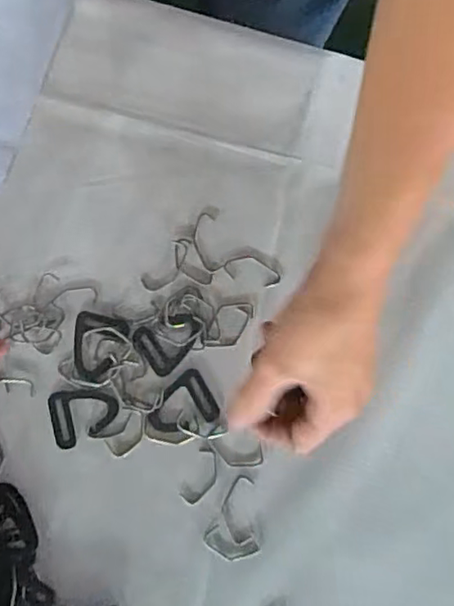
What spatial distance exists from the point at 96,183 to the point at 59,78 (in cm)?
8.7

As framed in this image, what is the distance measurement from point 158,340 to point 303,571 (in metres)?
0.169

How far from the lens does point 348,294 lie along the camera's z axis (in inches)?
11.11

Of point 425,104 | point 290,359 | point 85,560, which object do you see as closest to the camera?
point 425,104

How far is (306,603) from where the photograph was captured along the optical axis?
37.0 centimetres

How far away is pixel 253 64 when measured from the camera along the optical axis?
418 mm

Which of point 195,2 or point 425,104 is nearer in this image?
point 425,104

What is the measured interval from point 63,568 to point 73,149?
0.277 m

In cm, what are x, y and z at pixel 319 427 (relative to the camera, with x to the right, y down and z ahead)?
(4.9, 6.6, 31.8)

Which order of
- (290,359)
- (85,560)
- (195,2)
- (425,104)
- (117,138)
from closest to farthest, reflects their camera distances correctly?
1. (425,104)
2. (290,359)
3. (85,560)
4. (117,138)
5. (195,2)

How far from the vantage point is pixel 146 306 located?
38.8 centimetres

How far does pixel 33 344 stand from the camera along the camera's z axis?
0.378 metres

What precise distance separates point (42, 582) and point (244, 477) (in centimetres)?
13.7

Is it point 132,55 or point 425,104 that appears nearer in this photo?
point 425,104

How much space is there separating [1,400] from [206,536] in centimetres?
15.6

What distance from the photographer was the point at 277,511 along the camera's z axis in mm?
377

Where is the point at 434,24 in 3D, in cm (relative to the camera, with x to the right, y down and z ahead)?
(8.9, -12.0, 24.1)

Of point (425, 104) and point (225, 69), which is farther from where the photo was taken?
point (225, 69)

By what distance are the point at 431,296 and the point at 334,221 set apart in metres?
0.142

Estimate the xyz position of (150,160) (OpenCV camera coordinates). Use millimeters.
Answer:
(-55, -103, 407)

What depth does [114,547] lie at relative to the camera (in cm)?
36.7

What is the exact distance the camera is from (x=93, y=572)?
0.363 m

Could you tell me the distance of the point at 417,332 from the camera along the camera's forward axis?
1.317ft
